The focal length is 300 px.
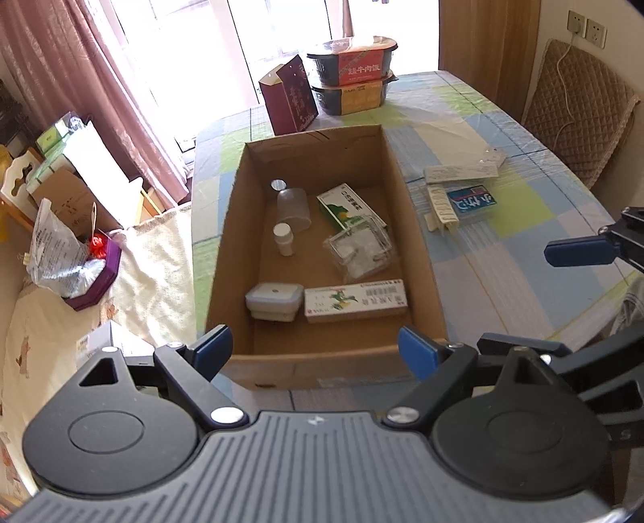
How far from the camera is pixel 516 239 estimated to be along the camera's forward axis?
401mm

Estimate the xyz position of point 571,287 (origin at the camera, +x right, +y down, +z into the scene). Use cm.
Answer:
(39.1, 4.7, 33.4)

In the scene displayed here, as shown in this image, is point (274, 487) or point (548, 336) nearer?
point (274, 487)

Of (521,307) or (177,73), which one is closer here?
(521,307)

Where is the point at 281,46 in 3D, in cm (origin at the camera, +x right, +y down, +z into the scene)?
(-21.0, -127.3, 147.4)

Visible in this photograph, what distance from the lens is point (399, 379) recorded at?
307 mm

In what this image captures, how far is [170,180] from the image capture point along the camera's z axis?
1.56 meters

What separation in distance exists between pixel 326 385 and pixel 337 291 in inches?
4.60

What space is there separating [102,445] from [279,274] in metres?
0.39

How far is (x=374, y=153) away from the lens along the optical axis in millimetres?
447

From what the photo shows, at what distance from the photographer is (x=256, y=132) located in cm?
66.8

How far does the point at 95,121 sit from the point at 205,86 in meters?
0.70

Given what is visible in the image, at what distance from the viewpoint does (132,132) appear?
50.20 inches

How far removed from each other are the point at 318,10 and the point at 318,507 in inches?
78.58

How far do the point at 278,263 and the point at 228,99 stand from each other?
64.42 inches

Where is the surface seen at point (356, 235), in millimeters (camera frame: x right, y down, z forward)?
(53, -29, 395)

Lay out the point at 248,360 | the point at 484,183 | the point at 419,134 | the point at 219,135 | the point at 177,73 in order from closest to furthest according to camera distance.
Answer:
the point at 248,360
the point at 484,183
the point at 419,134
the point at 219,135
the point at 177,73

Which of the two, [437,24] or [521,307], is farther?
[437,24]

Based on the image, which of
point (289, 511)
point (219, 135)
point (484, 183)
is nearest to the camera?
point (289, 511)

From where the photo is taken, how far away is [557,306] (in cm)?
32.5

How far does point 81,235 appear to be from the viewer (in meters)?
0.92

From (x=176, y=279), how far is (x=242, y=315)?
551 millimetres

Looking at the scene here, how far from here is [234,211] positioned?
1.180ft
